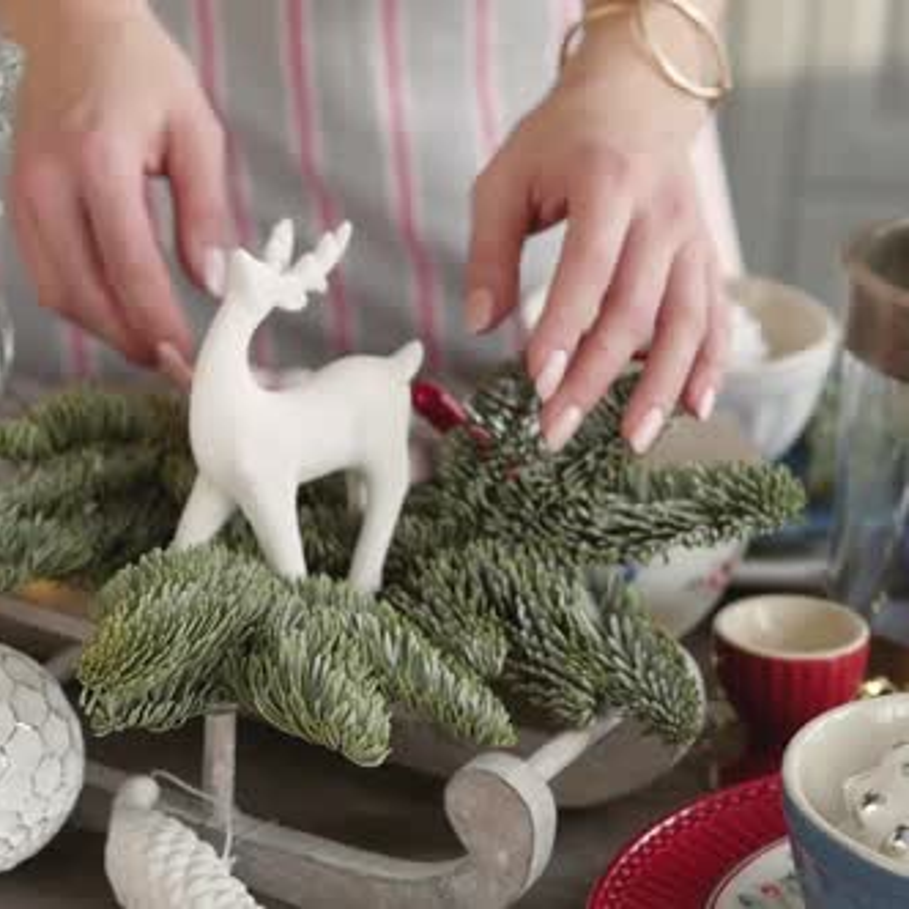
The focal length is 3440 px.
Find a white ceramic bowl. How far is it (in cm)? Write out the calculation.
Position in the image: (778, 373)
Edges: (529, 294), (822, 381)
Apparent span = sqrt((822 - 529)**2 + (381 - 294)**2) = 306 px
Actual span ~ 13.1 cm
Distance from the camera = focal length * actual span / apparent span = 3440 * 13.1 / 306 = 147.3 cm
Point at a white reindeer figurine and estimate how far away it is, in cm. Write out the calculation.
Position in the image: (294, 417)
Edges: (275, 228), (305, 573)
Apparent span = sqrt((305 - 275)**2 + (573 - 228)**2) = 346 px
Actual span ~ 12.4 cm
Distance from the camera = focal length * actual span / apparent span = 3440 * 12.4 / 346 = 123.3 cm
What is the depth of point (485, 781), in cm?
120.1
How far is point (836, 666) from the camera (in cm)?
130.7
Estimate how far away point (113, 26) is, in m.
1.468
